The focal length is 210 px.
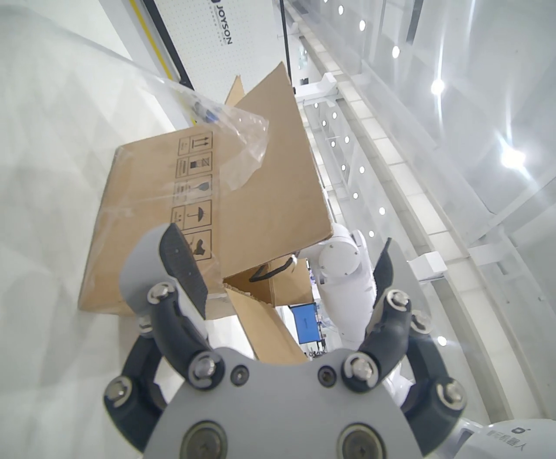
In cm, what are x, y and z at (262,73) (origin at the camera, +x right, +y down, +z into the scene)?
(-21.4, -156.6, 203.5)

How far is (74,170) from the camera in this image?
227mm

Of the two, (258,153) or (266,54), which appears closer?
(258,153)

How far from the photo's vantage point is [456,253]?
517.4cm

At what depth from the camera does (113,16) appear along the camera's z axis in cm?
114.1

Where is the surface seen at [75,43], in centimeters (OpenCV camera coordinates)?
(-27.2, -24.3, 23.7)

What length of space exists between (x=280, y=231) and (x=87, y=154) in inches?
10.78

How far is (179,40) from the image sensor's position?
170.1 centimetres

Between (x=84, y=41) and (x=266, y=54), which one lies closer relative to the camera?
(x=84, y=41)

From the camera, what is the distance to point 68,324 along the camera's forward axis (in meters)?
0.191

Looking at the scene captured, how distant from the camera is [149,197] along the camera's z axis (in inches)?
9.94

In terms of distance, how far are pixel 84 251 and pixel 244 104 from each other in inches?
10.11

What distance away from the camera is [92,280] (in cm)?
21.5

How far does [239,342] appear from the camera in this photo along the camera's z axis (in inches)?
25.27

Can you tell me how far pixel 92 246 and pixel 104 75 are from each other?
10.14 inches

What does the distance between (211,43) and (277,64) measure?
62.2cm

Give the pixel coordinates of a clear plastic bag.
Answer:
(237, 143)
